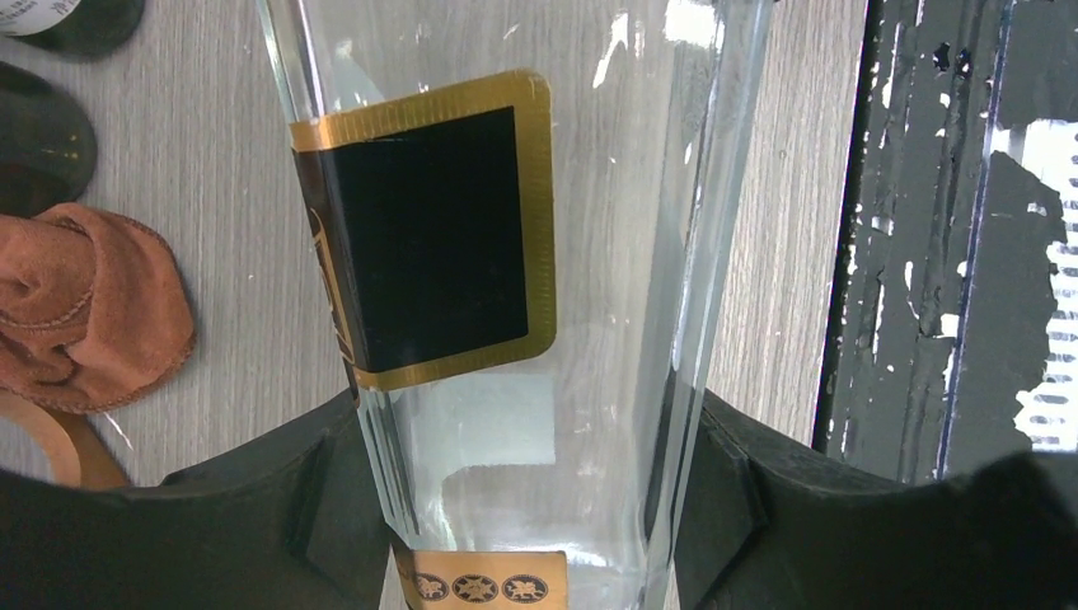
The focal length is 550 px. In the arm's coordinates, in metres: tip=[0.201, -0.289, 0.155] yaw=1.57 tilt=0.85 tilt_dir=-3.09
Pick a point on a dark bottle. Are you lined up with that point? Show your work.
Dark bottle: at (46, 132)
Where the gripper would land if lowered straight down: (529, 374)
Gap right in the picture ≈ -0.235 m
Gap up in the picture ≈ 0.098 m
Picture right, in the arm's axes = (cos(yaw), sin(yaw)) = (cos(1.57), sin(1.57)) = (0.001, 1.000)
Picture up, in the arm's axes = (-sin(yaw), cos(yaw)) = (-1.000, 0.001)
Move = gap right × picture right + gap up × picture up = -0.235 × (0.001, 1.000) + 0.098 × (-1.000, 0.001) = (-0.098, -0.235) m
Target = tip + move = (0.201, -0.289) + (-0.098, -0.235) = (0.103, -0.524) m
Distance to move = √((-0.098)² + (-0.235)²) = 0.255 m
Lined up (within 0.02 m)? 0.255 ≥ 0.02, so no
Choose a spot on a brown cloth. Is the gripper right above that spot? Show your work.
Brown cloth: at (95, 311)
Where the gripper would land if lowered straight down: (529, 374)
Gap right in the picture ≈ -0.216 m
Gap up in the picture ≈ 0.013 m
Picture right, in the arm's axes = (cos(yaw), sin(yaw)) = (cos(1.57), sin(1.57)) = (0.001, 1.000)
Picture up, in the arm's axes = (-sin(yaw), cos(yaw)) = (-1.000, 0.001)
Move = gap right × picture right + gap up × picture up = -0.216 × (0.001, 1.000) + 0.013 × (-1.000, 0.001) = (-0.013, -0.216) m
Target = tip + move = (0.201, -0.289) + (-0.013, -0.216) = (0.188, -0.505) m
Distance to move = √((-0.013)² + (-0.216)²) = 0.216 m
Lined up (within 0.02 m)? 0.216 ≥ 0.02, so no
